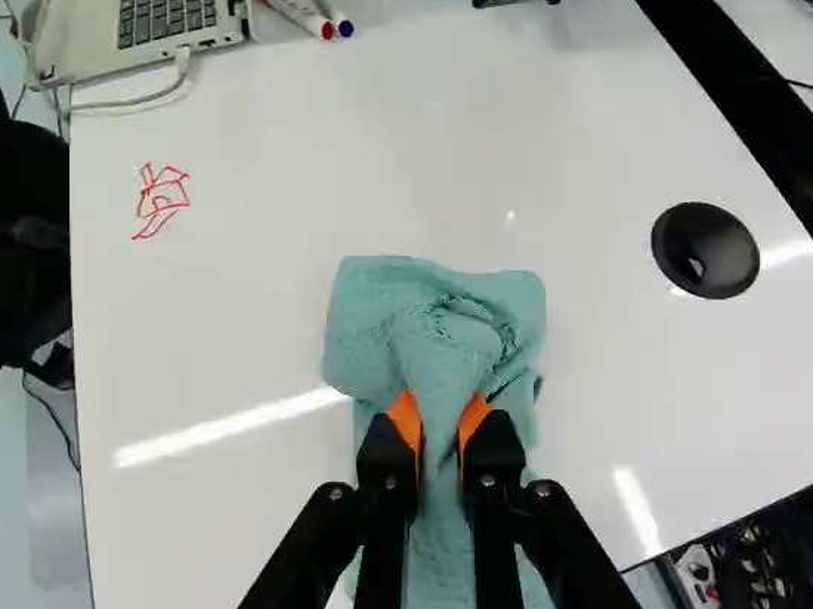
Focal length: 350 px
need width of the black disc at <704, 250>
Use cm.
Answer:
About 9.1 centimetres.
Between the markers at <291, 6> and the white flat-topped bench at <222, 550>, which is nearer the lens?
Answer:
The white flat-topped bench.
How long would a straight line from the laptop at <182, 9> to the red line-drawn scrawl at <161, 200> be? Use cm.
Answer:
About 23.3 centimetres.
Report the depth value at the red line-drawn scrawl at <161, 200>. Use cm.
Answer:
About 29.8 centimetres.
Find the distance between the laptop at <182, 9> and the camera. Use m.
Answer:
About 0.353 metres.
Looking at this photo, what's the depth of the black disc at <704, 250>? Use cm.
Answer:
About 29.0 centimetres.
